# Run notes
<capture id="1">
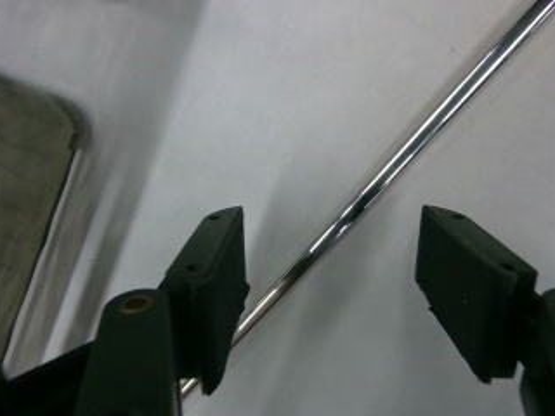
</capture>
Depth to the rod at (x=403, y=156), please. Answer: 0.122 m
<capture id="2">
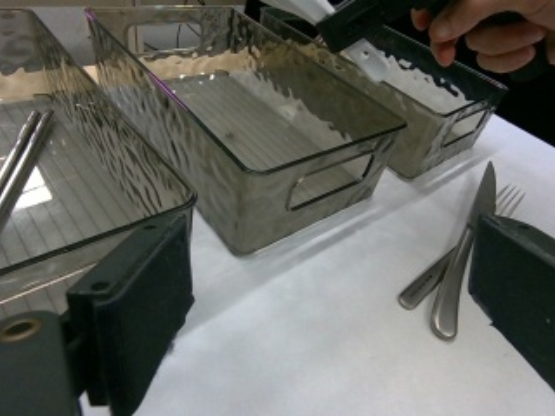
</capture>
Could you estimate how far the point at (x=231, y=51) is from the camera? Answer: 0.446 m
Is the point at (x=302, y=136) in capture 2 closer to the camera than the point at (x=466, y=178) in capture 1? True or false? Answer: false
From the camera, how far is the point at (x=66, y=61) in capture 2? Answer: 0.281 m
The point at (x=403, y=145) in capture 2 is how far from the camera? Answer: 0.356 m
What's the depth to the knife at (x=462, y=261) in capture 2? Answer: 0.289 m
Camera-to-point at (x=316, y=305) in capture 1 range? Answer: 0.129 m
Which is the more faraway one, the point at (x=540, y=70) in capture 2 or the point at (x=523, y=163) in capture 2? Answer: the point at (x=523, y=163) in capture 2
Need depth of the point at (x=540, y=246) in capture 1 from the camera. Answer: 0.120 m
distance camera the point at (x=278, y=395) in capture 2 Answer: 0.202 m
